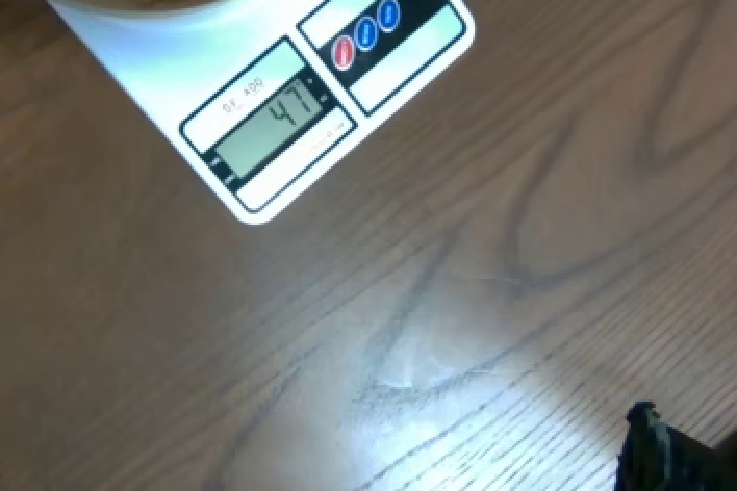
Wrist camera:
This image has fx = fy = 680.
The hand-frame displacement from the fingertips to the small white rectangular scale near x=125, y=44 is eight centimetres left, one centimetre up and twenty-four centimetres forward.
